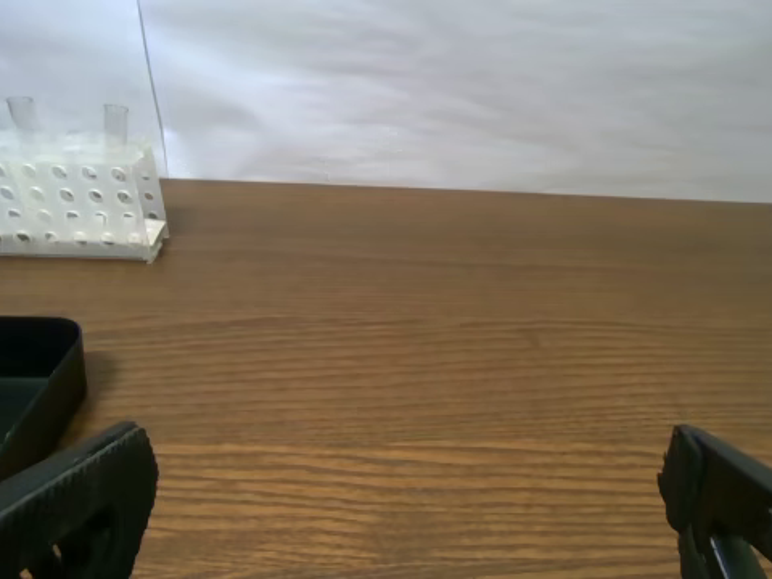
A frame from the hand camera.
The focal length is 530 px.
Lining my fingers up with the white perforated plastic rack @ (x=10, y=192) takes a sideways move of 32.8 cm left.
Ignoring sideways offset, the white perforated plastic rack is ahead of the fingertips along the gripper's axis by 29.3 cm.
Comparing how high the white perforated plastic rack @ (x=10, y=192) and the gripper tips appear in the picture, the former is higher.
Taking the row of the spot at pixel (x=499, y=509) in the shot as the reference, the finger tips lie above it.
